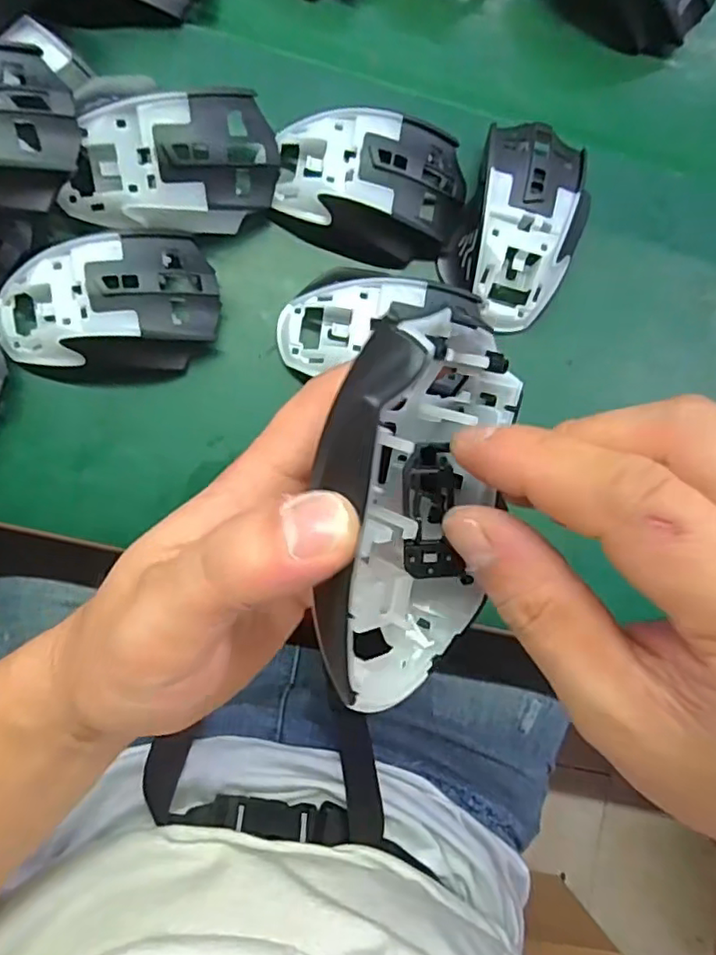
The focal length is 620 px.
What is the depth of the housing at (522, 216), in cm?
34.8
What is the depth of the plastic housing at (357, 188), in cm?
34.7
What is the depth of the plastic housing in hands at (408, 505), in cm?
17.5
